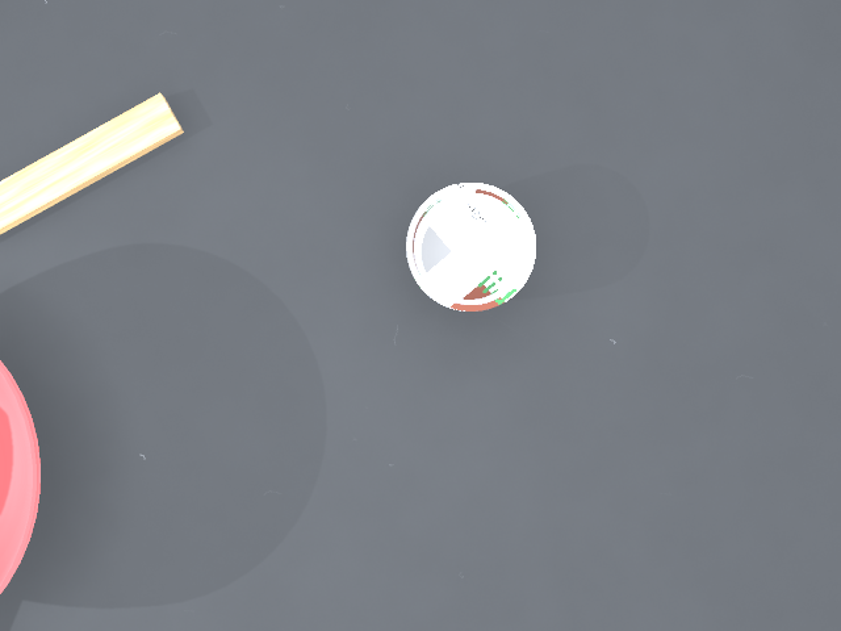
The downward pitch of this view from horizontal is 86°.
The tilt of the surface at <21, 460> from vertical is 48°.
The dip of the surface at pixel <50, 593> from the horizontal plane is 0°.
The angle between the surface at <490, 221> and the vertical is 90°.
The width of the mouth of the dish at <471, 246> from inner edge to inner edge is 5cm.
